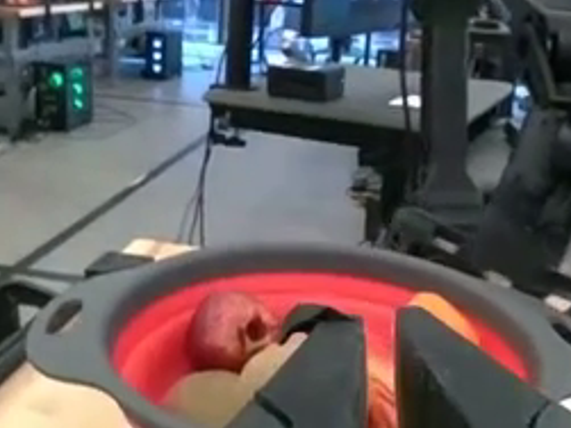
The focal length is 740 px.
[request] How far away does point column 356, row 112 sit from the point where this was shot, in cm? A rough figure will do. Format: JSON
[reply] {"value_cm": 120}
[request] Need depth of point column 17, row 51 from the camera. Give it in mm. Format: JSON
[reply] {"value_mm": 4812}
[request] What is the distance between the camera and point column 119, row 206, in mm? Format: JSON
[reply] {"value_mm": 3628}
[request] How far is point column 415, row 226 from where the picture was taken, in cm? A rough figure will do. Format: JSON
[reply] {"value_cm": 74}
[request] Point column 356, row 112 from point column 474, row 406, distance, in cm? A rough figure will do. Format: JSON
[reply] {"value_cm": 114}
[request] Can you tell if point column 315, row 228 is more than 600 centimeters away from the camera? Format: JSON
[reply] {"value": false}
